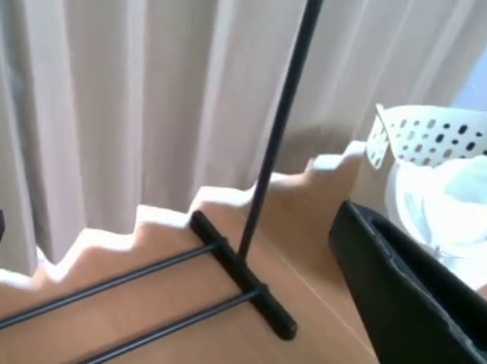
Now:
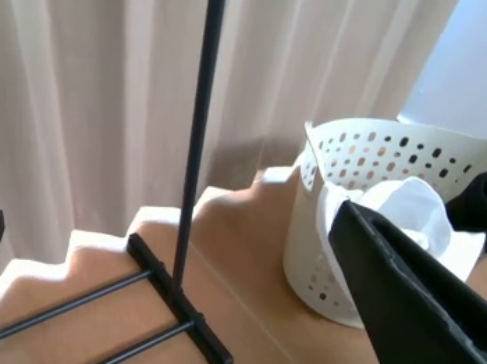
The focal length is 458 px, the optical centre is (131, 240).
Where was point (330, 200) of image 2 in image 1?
[400, 176]
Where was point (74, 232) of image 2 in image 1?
[140, 207]
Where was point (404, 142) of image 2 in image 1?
[462, 129]
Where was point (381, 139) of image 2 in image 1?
[441, 126]
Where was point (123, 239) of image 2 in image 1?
[186, 215]
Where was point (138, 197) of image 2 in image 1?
[202, 177]
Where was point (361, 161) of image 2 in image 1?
[418, 148]
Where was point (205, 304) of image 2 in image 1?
[265, 278]
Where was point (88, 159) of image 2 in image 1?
[163, 135]
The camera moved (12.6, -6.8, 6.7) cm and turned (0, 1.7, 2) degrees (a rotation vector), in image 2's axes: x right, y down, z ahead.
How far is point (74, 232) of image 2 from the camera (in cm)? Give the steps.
Same point in image 1: (140, 207)
Lens distortion: small
Corrected for the turn = (140, 207) rotated by (0, -1.7, -2) degrees = (125, 207)
Parallax in x = 125 − 74 = 51 px
Pixels from centre = 125 − 131 = -6 px
Depth = (focal length × move right − pixels from centre × move ahead) / parallax = (458 × 12.6 − (-6) × 6.7) / 51 = (5770.8 − (-40.2)) / 51 = 5811 / 51 = 113.9 cm
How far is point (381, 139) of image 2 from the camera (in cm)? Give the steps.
Same point in image 1: (441, 126)
Lens distortion: small
Corrected for the turn = (441, 126) rotated by (0, -1.7, -2) degrees = (418, 118)
Parallax in x = 418 − 381 = 37 px
Pixels from centre = 418 − 131 = 287 px
Depth = (focal length × move right − pixels from centre × move ahead) / parallax = (458 × 12.6 − 287 × 6.7) / 37 = (5770.8 − 1922.9) / 37 = 3847.9 / 37 = 104.0 cm
